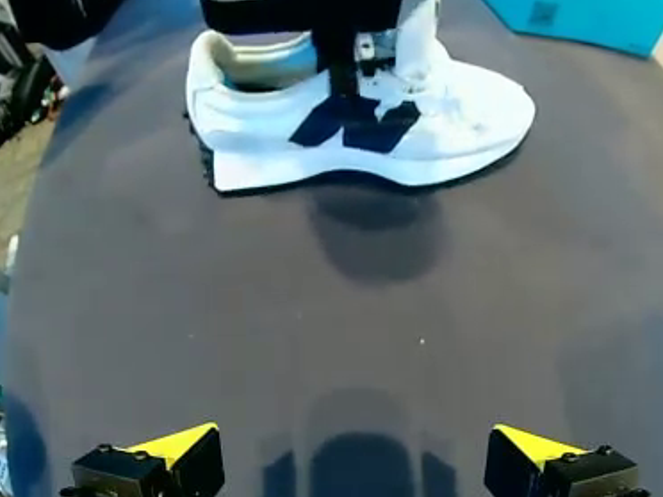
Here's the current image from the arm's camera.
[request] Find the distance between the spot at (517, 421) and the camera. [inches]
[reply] 8.5 inches.
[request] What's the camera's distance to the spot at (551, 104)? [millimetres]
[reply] 347 millimetres.
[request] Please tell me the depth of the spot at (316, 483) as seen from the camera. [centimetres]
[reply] 20.9 centimetres.
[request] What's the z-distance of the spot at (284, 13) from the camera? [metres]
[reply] 0.178 metres.
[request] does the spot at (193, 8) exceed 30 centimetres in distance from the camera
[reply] Yes.
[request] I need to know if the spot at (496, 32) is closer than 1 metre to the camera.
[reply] Yes.
